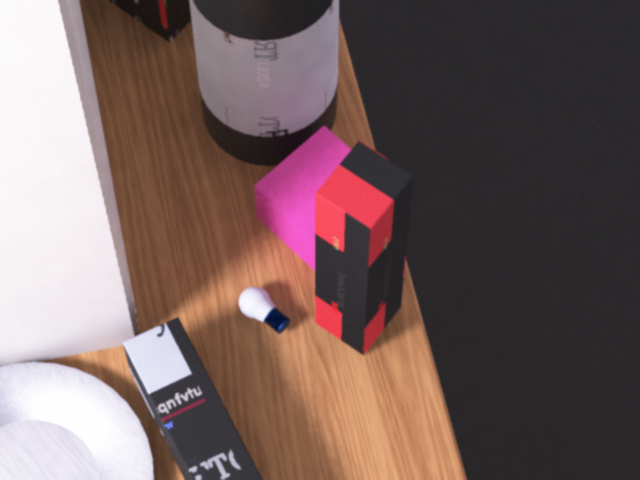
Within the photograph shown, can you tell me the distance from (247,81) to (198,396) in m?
0.19

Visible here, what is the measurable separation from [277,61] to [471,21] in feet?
3.02

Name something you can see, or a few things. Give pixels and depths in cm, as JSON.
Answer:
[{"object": "box", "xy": [361, 246], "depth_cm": 103.8}]

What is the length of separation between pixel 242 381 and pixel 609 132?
0.88 m

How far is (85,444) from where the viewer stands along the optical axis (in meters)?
1.15

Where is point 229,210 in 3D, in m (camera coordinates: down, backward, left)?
(-0.019, -1.217, 0.057)

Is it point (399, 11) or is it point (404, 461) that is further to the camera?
point (399, 11)

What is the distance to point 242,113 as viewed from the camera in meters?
1.17

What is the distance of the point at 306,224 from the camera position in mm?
1165

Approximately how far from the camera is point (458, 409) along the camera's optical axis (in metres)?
1.82

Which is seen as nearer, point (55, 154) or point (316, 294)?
point (55, 154)

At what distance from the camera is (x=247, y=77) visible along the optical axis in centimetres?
113.0

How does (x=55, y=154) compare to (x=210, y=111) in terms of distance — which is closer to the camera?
(x=55, y=154)

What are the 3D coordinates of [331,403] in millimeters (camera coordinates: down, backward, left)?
(99, -1162, -7)

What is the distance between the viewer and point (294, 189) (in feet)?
3.85

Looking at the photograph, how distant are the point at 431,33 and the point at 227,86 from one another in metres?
0.88

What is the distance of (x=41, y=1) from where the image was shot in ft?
2.70

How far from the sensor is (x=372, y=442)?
3.778 feet
